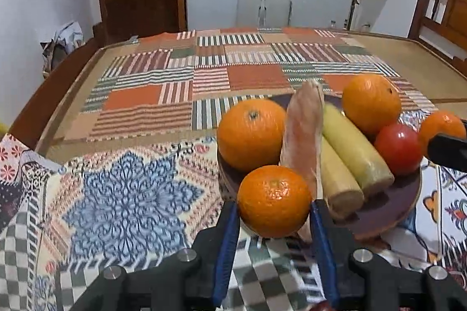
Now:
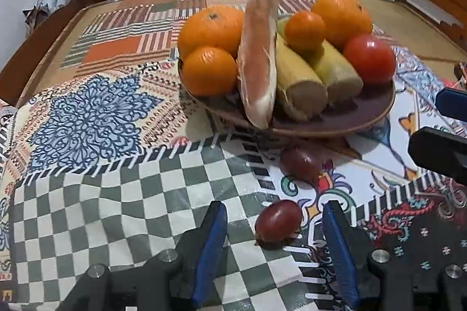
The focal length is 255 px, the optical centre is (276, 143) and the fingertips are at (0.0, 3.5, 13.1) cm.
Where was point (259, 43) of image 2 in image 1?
[306, 161]
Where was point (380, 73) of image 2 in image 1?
[409, 163]
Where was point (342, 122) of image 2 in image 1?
[376, 219]
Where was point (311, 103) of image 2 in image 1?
[349, 207]
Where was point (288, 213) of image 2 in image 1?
out of view
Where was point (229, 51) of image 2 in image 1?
[274, 160]
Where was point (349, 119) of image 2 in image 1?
[382, 214]
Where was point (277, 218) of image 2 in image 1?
out of view
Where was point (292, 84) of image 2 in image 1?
[334, 194]
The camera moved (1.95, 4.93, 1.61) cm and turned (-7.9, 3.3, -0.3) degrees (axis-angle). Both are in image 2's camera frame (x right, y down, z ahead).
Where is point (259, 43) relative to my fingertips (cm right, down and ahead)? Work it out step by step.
Match in image 1: (306, 161)
Lens distortion: small
Corrected for the turn = (306, 161) rotated by (7.9, -3.3, 0.3) degrees = (291, 126)
Parallax in y = 126 - 43 = 83 px
Pixels from centre = 126 - 143 = -17 px
Depth = (focal length × move down - pixels from centre × move ahead) / parallax = (255 × 4.93 - (-17) × 1.61) / 83 = (1257.15 - (-27.37)) / 83 = 1284.52 / 83 = 15.5 cm
Right of the camera ≈ -1.1 cm
Down from the camera ≈ -6.4 cm
Offset = (right, down, depth) - fingertips = (-1.1, -6.4, 15.5) - (0.0, 3.5, 13.1) = (-1.1, -9.9, 2.4) cm
Between the fingers? no
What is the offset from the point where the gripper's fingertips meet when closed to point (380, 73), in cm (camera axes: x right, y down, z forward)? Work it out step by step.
Match in image 1: (409, 163)
Lens distortion: too large to triangulate
Depth by eye ≈ 19.6 cm
Right of the camera ≈ 8.7 cm
Down from the camera ≈ -5.8 cm
Offset = (right, down, depth) - fingertips = (8.7, -5.8, 19.6) - (0.0, 3.5, 13.1) = (8.7, -9.3, 6.5) cm
Between the fingers? no
